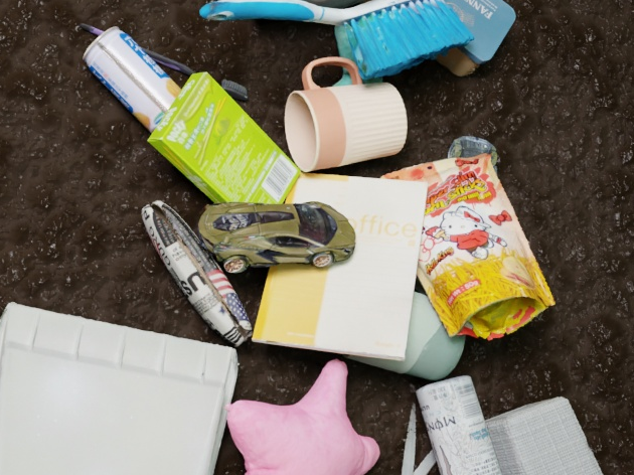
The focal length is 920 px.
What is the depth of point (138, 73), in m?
0.904
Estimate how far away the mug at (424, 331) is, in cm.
93.5
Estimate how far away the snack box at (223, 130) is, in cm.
91.4
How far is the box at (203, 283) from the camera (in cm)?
89.1
